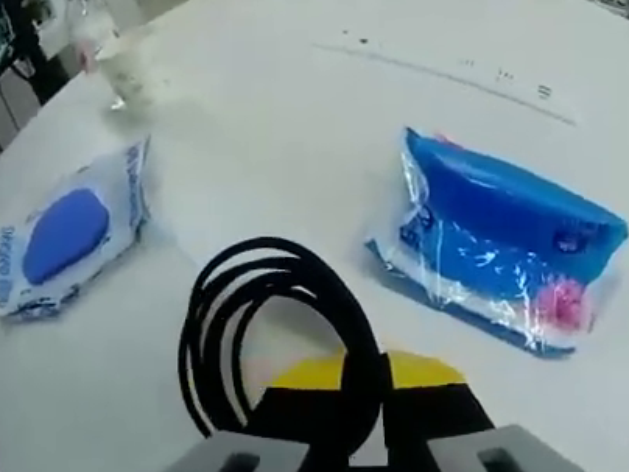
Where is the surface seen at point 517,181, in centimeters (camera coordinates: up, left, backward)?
(2.6, -9.7, -13.5)

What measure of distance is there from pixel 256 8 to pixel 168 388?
52.3 centimetres

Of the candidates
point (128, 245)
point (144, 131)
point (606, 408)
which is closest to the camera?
point (606, 408)

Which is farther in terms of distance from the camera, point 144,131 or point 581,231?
point 144,131

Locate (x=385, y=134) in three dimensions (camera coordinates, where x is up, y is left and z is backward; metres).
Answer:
(0.074, -0.051, -0.229)

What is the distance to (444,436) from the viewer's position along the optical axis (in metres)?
0.06

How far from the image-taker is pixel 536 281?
5.75 inches

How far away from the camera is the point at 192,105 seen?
0.29m

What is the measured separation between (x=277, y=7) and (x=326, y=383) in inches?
20.38

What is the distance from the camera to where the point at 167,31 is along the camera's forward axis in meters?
0.45

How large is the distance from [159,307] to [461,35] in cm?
40.4

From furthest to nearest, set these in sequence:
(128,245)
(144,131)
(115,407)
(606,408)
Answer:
(144,131) > (128,245) > (115,407) > (606,408)

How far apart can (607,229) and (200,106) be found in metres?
0.33

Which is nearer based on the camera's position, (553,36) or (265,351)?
(265,351)

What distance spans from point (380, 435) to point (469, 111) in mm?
239

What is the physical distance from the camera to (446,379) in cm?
8.4

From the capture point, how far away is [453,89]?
0.818 ft

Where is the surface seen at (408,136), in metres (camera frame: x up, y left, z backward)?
(0.051, -0.048, -0.159)

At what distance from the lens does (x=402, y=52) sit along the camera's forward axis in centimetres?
29.3

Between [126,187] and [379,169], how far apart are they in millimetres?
189

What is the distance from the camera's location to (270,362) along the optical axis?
0.16m

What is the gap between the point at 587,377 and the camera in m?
0.12
